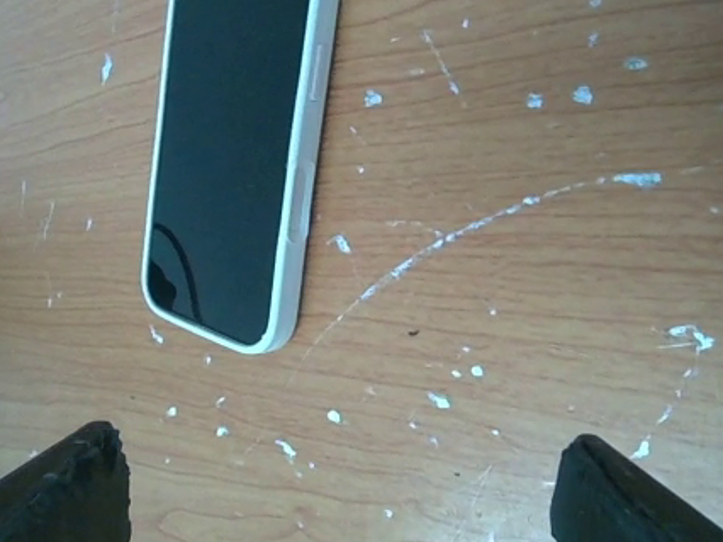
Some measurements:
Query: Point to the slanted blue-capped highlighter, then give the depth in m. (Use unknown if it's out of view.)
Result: unknown
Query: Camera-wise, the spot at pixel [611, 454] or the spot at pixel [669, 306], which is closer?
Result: the spot at pixel [611, 454]
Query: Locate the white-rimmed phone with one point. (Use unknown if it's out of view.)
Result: [235, 129]
